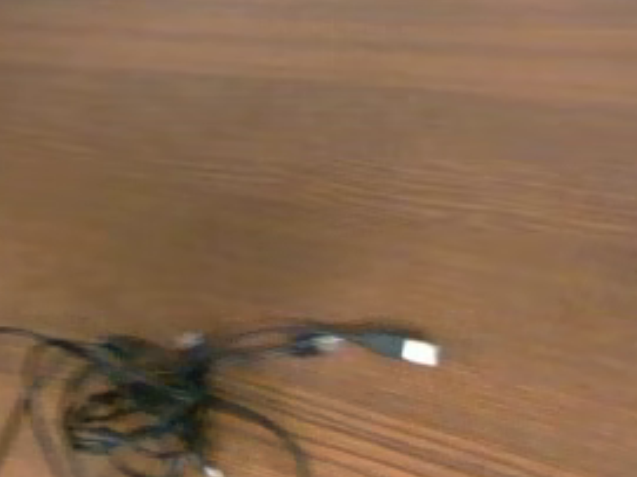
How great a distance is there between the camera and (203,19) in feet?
2.12

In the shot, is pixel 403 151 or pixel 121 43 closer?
pixel 403 151

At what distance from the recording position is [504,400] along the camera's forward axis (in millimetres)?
425

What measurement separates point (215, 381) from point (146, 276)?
99 mm

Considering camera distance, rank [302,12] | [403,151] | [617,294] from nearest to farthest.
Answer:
[617,294] < [403,151] < [302,12]

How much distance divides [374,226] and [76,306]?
214mm

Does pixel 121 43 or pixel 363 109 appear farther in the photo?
pixel 121 43

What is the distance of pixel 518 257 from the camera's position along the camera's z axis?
0.47m

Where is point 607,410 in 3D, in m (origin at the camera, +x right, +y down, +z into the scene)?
(0.151, 0.091, 0.411)

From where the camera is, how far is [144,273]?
1.718ft

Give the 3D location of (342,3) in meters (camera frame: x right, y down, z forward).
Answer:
(0.017, -0.185, 0.617)

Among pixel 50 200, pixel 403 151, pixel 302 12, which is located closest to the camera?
pixel 403 151

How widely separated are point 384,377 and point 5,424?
0.25 metres

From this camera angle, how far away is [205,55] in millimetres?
623

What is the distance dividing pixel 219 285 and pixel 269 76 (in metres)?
0.18

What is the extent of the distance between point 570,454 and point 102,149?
40.2cm

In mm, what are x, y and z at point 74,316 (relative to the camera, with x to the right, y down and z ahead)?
(-171, 54, 519)

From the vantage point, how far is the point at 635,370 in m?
0.42

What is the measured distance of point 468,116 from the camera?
53.2 centimetres

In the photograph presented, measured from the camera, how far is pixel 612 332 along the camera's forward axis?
0.43 meters

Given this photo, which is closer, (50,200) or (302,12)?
(50,200)

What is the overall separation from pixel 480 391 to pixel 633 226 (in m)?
0.13

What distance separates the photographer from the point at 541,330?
0.44 metres
